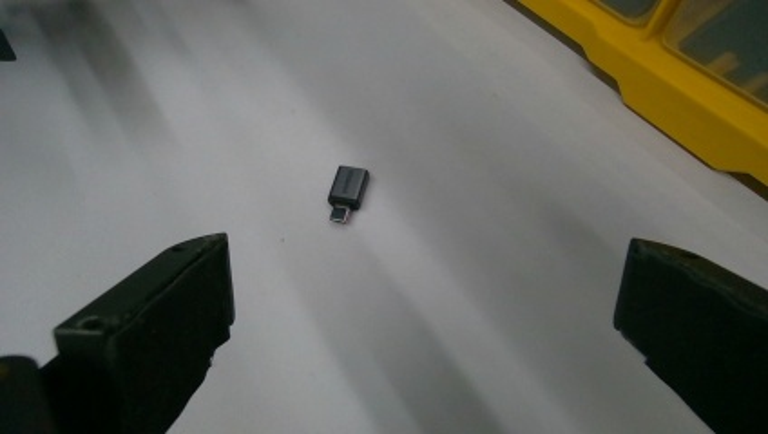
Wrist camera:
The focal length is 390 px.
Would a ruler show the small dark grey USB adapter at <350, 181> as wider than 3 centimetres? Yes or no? no
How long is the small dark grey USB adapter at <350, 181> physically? Best guess, 2.5 centimetres.
